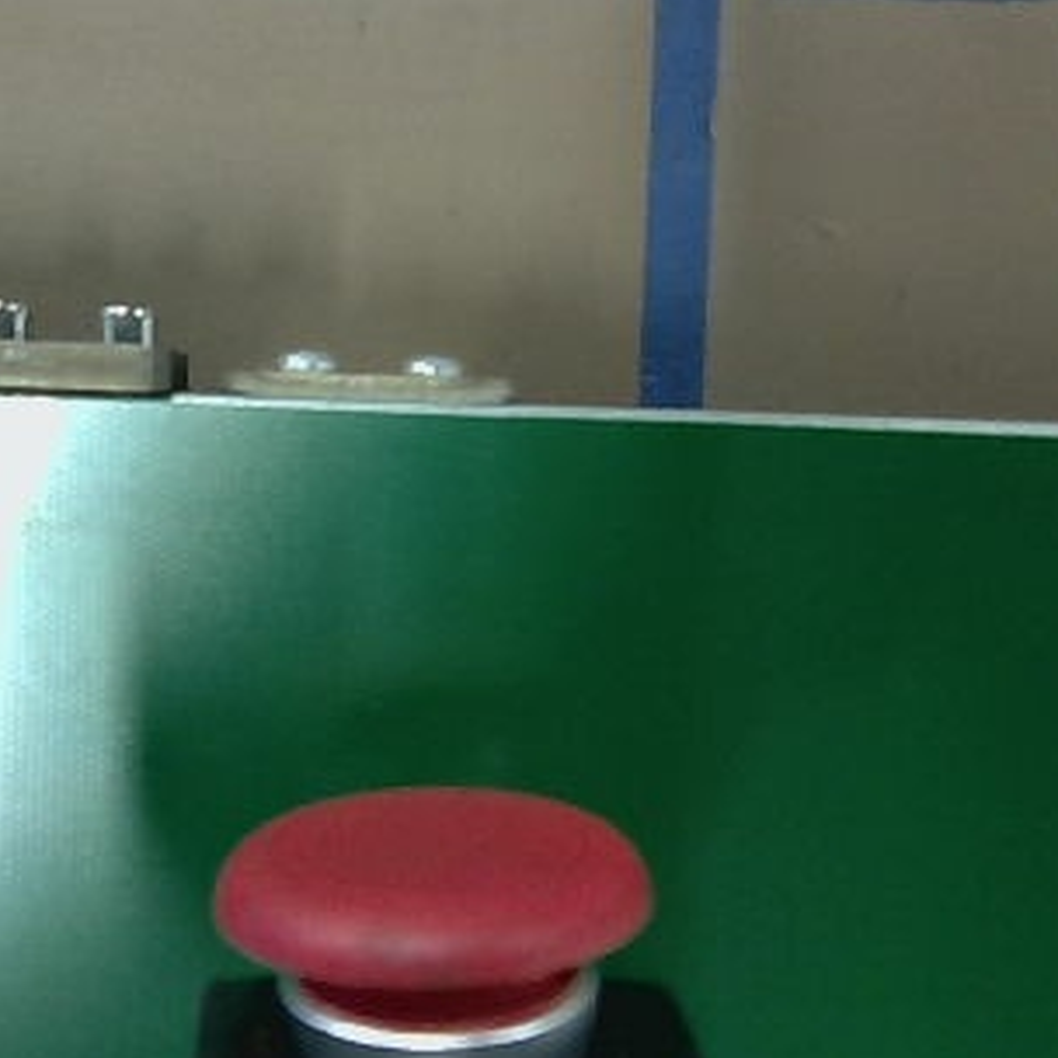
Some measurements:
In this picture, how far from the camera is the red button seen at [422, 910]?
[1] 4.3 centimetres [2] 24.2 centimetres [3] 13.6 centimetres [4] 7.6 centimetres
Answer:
3
